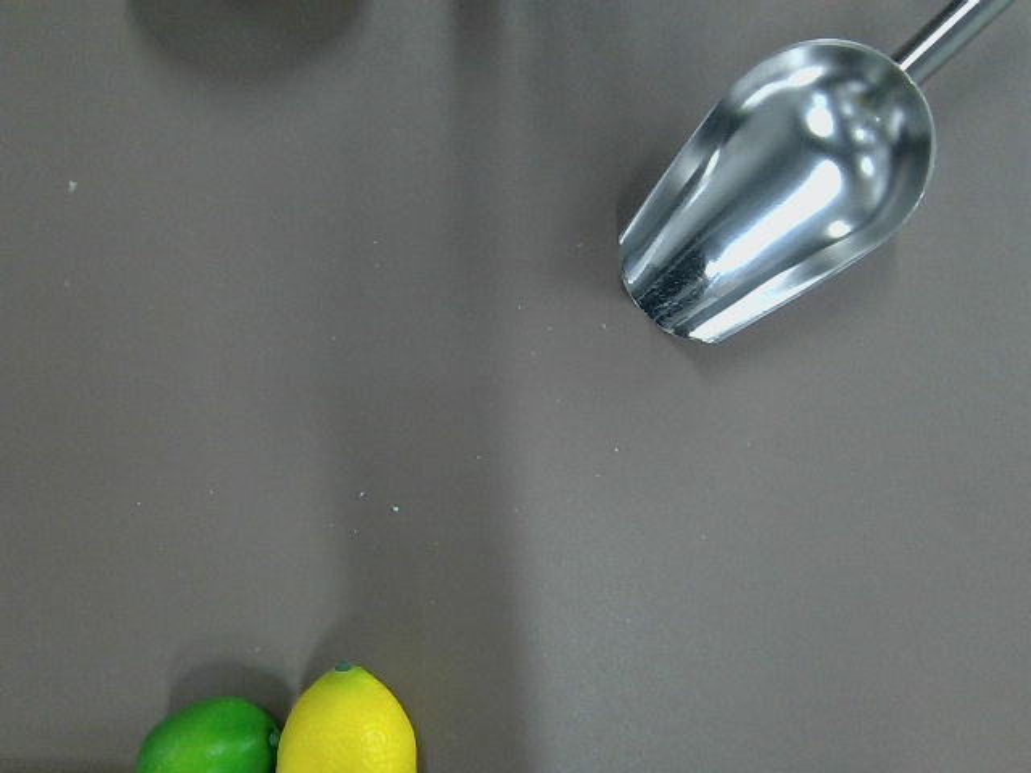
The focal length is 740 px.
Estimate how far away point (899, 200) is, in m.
0.331
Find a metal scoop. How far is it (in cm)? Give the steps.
Location: (775, 194)
Opposite edges: (746, 74), (899, 228)
Apparent size = sqrt((899 - 746)^2 + (228 - 74)^2) = 217 px
Actual size: about 9.7 cm
Distance from the camera = focal length * actual size / apparent size = 740 * 9.7 / 217 = 33.1 cm
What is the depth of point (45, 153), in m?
0.401
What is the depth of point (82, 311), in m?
0.401
